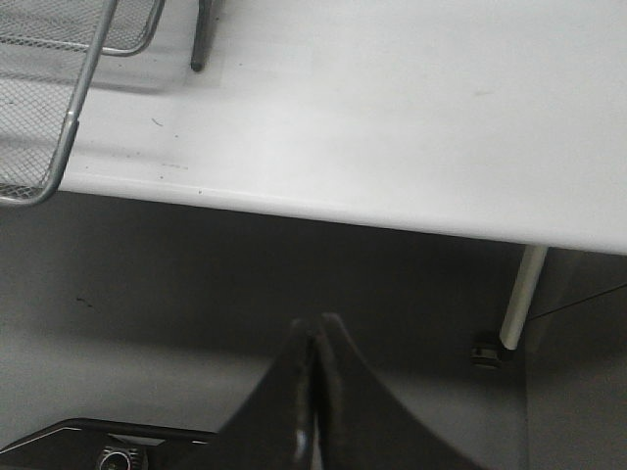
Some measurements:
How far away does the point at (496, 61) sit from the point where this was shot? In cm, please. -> 42.8
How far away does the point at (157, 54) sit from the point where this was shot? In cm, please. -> 41.6
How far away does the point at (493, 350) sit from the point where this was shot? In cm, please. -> 105.0
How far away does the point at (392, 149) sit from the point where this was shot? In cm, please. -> 39.3
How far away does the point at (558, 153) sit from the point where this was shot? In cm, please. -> 39.7
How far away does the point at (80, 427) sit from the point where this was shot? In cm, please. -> 93.1
